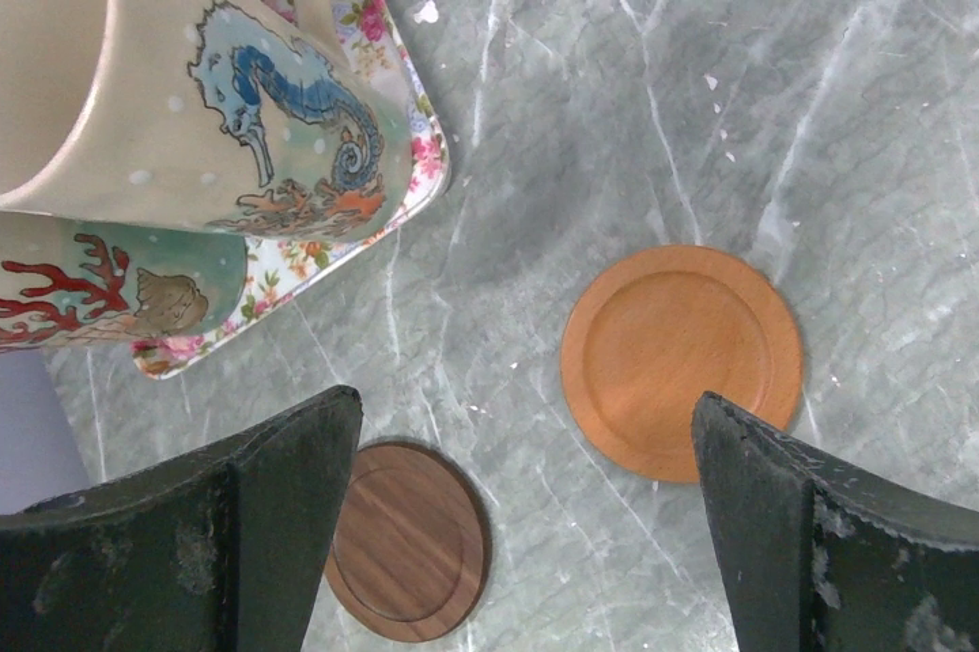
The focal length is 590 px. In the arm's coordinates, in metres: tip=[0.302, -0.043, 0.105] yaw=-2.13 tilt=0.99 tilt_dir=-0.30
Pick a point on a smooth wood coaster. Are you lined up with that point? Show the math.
Smooth wood coaster: pixel (681, 325)
Going straight down, the gripper lands at: (609, 386)
Gap right in the image ≈ 0.028 m
Gap up in the image ≈ 0.023 m
Image right, in the arm's axes = (cos(yaw), sin(yaw)) = (cos(-2.13), sin(-2.13)) = (-0.531, -0.848)
Image up, in the arm's axes = (-sin(yaw), cos(yaw)) = (0.848, -0.531)
Move = gap right * image right + gap up * image up = 0.028 * (-0.531, -0.848) + 0.023 * (0.848, -0.531) = (0.005, -0.036) m
Goal = tip + move = (0.302, -0.043) + (0.005, -0.036) = (0.307, -0.079) m
Distance to move = sqrt(0.005^2 + (-0.036)^2) = 0.036 m
Lined up (within 0.02 m)? 0.036 >= 0.02, so no
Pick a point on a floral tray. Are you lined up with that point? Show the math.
Floral tray: pixel (290, 265)
Going straight down, the gripper lands at: (609, 386)
Gap right in the image ≈ -0.164 m
Gap up in the image ≈ 0.054 m
Image right, in the arm's axes = (cos(yaw), sin(yaw)) = (cos(-2.13), sin(-2.13)) = (-0.531, -0.848)
Image up, in the arm's axes = (-sin(yaw), cos(yaw)) = (0.848, -0.531)
Move = gap right * image right + gap up * image up = -0.164 * (-0.531, -0.848) + 0.054 * (0.848, -0.531) = (0.133, 0.110) m
Goal = tip + move = (0.302, -0.043) + (0.133, 0.110) = (0.435, 0.067) m
Distance to move = sqrt(0.133^2 + 0.110^2) = 0.173 m
Lined up (within 0.02 m)? 0.173 >= 0.02, so no
